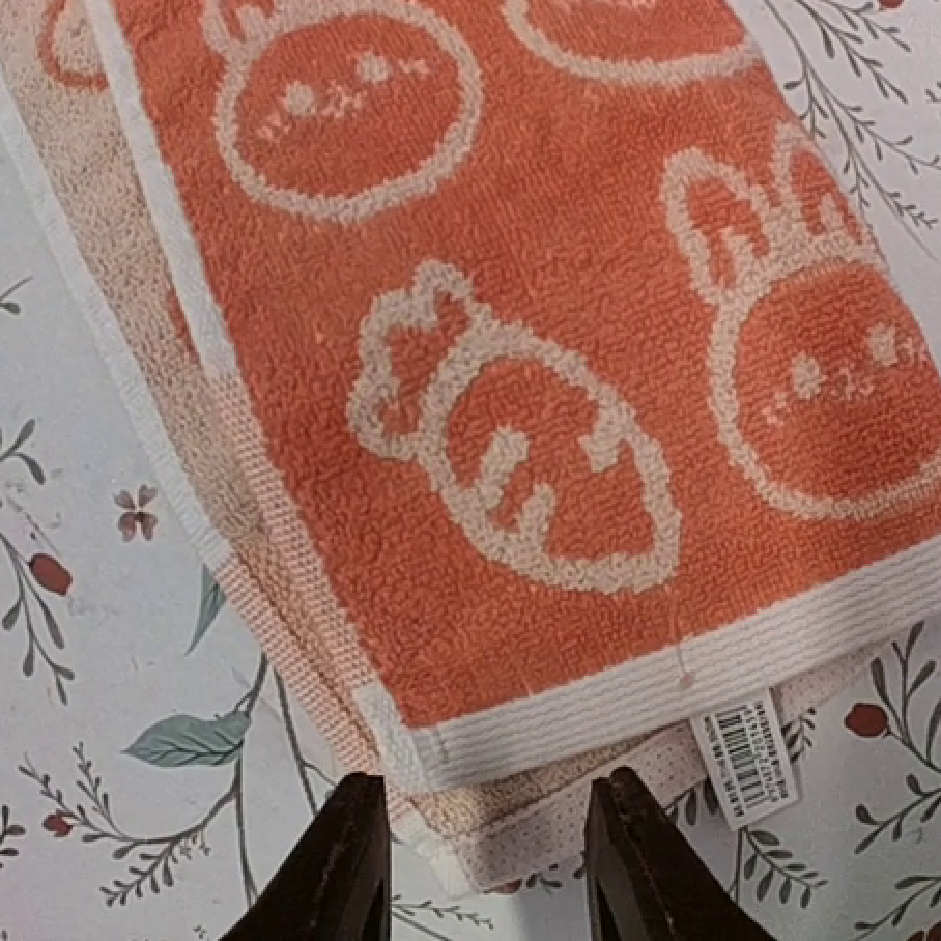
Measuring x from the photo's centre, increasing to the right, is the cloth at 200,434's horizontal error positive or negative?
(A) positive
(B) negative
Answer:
B
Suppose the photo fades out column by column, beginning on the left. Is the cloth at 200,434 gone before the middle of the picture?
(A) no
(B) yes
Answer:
B
